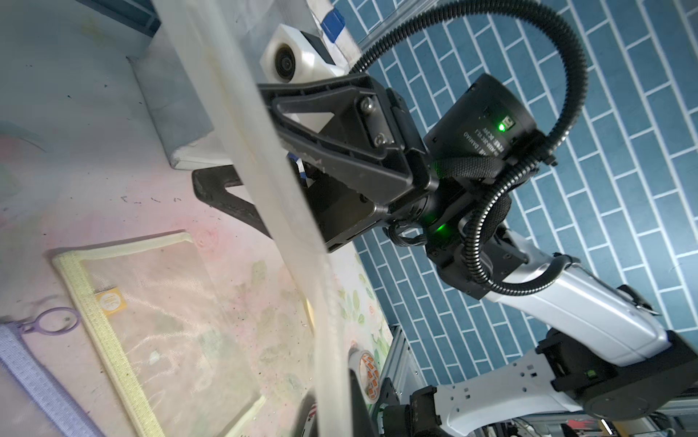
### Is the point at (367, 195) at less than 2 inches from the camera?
No.

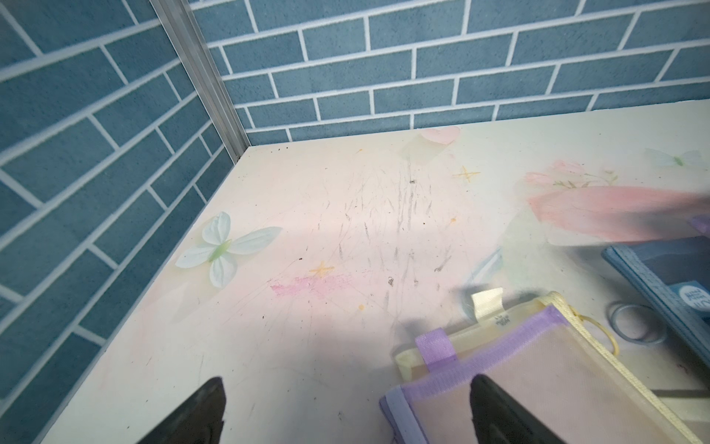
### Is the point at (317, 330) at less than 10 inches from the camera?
Yes.

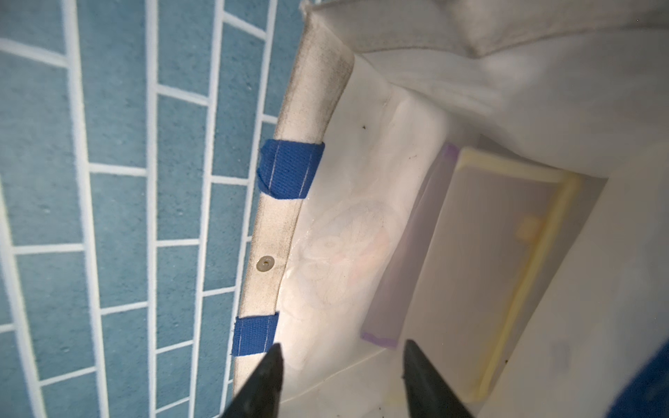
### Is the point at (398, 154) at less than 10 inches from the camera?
Yes.

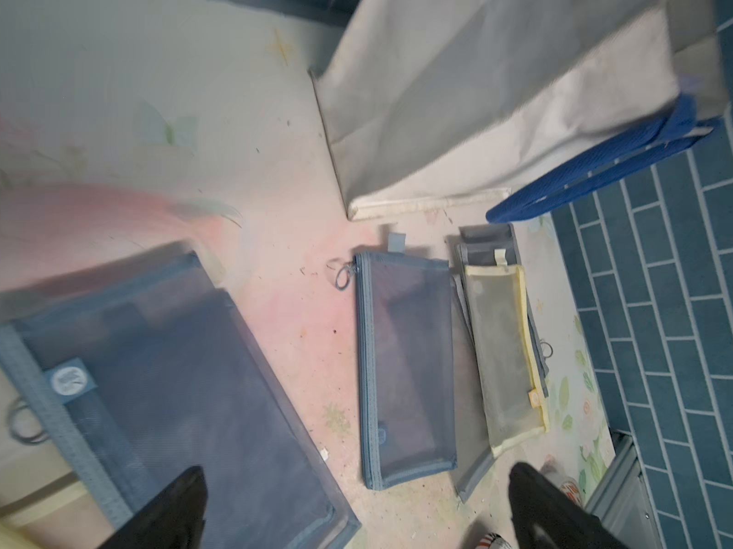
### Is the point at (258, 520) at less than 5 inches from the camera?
No.

